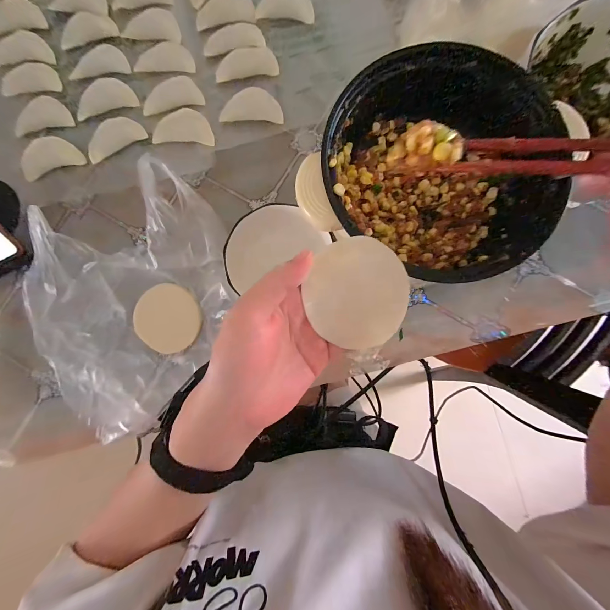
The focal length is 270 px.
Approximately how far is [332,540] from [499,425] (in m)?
0.486

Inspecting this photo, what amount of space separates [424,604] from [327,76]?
1.627 ft

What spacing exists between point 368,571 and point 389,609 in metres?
0.021

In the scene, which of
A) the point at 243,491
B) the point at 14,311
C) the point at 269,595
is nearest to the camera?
the point at 269,595

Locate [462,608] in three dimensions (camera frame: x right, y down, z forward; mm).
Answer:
(96, 185, 165)

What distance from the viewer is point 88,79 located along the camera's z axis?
0.352 metres

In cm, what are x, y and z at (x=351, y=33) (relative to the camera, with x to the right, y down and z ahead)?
(6.0, -34.8, 34.8)

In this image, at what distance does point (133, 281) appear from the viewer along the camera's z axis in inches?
12.77

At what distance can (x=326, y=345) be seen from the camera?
204 mm

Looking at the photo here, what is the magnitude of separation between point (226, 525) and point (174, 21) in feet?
1.878

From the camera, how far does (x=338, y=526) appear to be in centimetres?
21.2

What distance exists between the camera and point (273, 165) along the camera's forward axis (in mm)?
347

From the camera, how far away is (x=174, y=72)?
1.148 feet

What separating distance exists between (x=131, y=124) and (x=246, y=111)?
146 mm

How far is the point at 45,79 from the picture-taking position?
0.351 m

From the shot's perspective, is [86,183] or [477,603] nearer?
[477,603]

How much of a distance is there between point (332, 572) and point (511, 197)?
1.132 feet

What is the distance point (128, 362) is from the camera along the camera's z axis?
32.2cm

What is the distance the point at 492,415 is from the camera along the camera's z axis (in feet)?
1.750

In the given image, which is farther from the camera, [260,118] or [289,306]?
[260,118]

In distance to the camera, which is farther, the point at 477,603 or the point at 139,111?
the point at 139,111

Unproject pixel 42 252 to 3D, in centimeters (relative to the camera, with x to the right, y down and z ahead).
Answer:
(-28.6, -5.7, 29.6)

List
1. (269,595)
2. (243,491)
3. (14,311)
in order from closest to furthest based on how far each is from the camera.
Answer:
(269,595) < (243,491) < (14,311)
